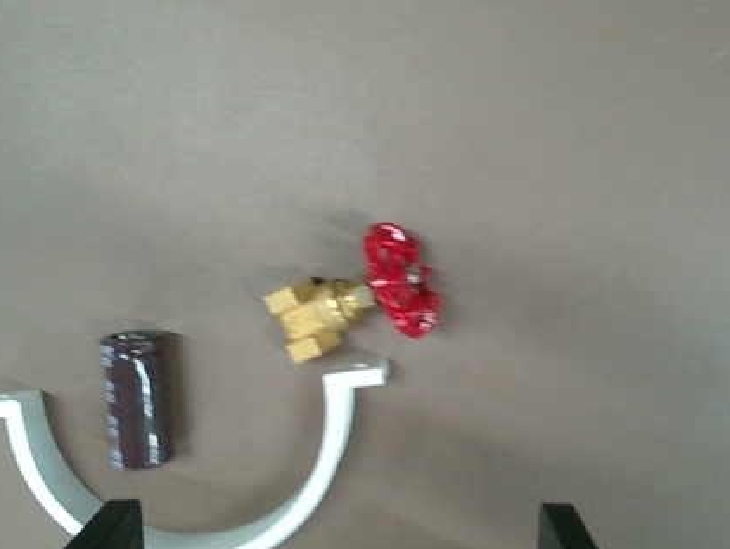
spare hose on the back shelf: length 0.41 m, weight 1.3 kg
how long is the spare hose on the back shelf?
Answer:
0.41 m
What width must the gripper clear to close on the electrolytic capacitor near (x=140, y=400) (mm)?
Answer:
27
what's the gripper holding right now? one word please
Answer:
nothing
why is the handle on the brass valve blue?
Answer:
the handle on the brass valve is actually red, not blue.
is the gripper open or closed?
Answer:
it's open, with its two fingers spread wide apart.
